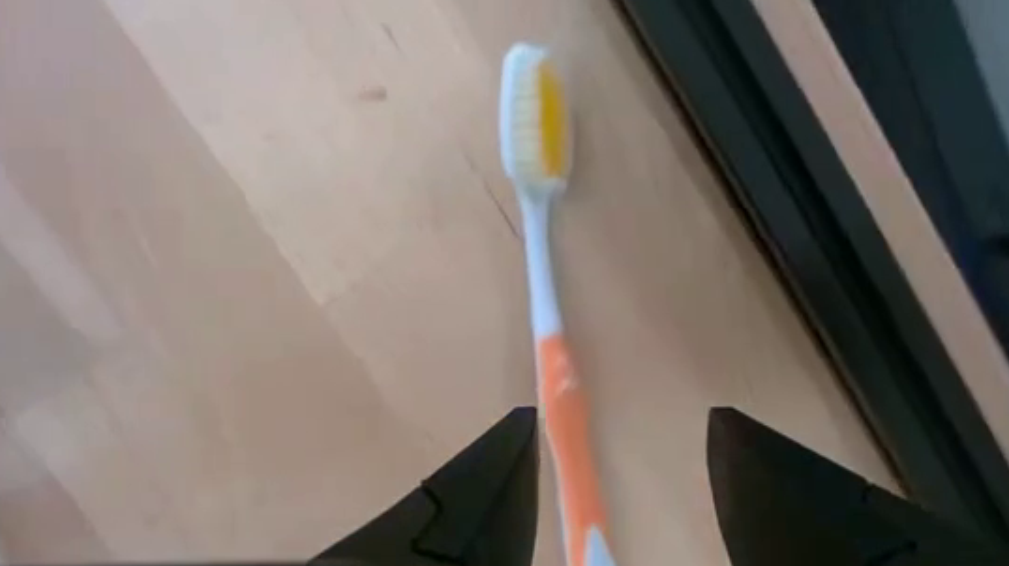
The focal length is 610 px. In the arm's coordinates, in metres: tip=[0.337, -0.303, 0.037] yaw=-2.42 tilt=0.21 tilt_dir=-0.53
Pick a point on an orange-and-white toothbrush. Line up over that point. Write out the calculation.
Orange-and-white toothbrush: at (552, 364)
Going straight down, the gripper lands at: (628, 379)
Error right in the image: about -0.019 m
Error up in the image: about 0.004 m
Image right, in the arm's axes = (cos(yaw), sin(yaw)) = (cos(-2.42), sin(-2.42)) = (-0.751, -0.661)
Image up, in the arm's axes = (-sin(yaw), cos(yaw)) = (0.661, -0.751)
Move = error right * image right + error up * image up = -0.019 * (-0.751, -0.661) + 0.004 * (0.661, -0.751) = (0.017, 0.010) m
Target = tip + move = (0.337, -0.303) + (0.017, 0.010) = (0.354, -0.293) m
Distance to move = sqrt(0.017^2 + 0.010^2) = 0.01972 m
Lined up before the move (within 0.02 m)? 0.01972 < 0.02, so yes
